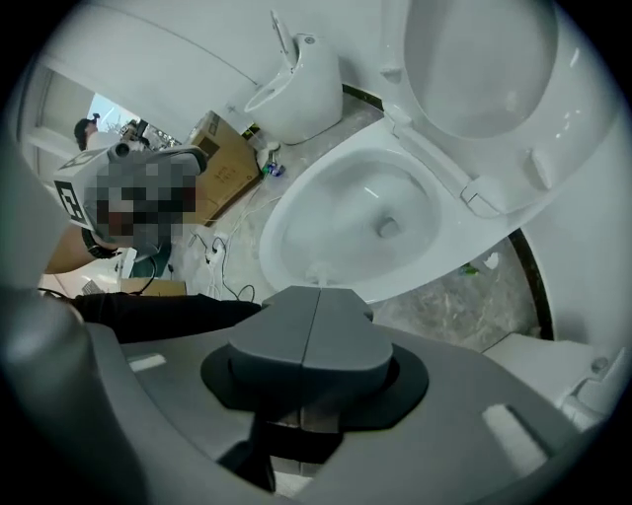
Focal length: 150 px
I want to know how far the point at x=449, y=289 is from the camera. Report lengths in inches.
17.9
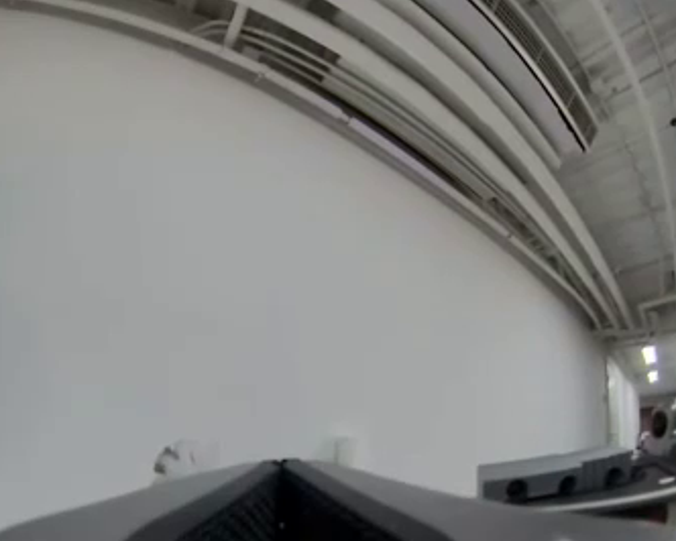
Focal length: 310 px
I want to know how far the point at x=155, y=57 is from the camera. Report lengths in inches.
38.1
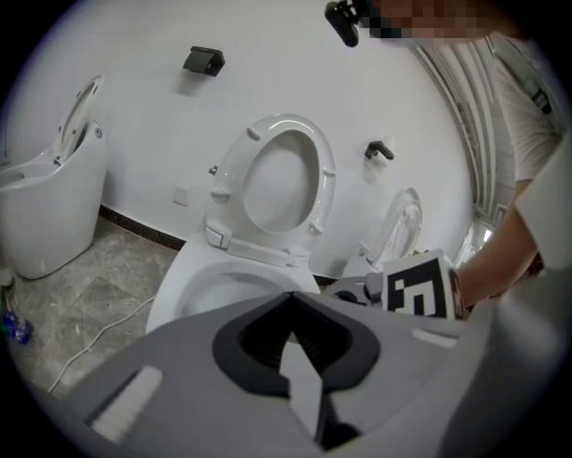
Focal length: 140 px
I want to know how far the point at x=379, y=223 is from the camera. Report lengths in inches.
37.9
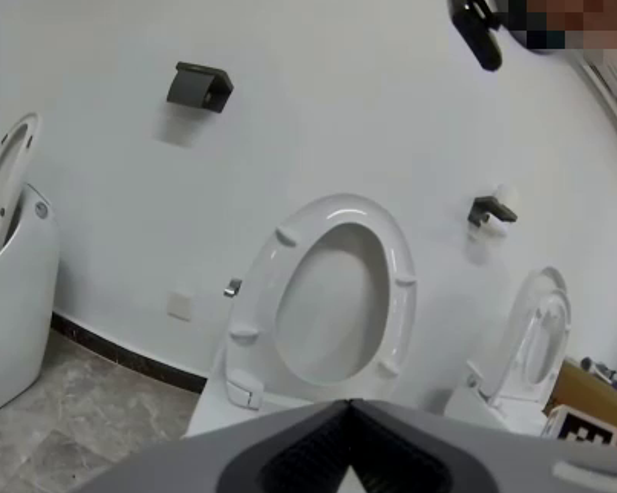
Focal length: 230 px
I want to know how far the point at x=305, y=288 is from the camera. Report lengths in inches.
18.0
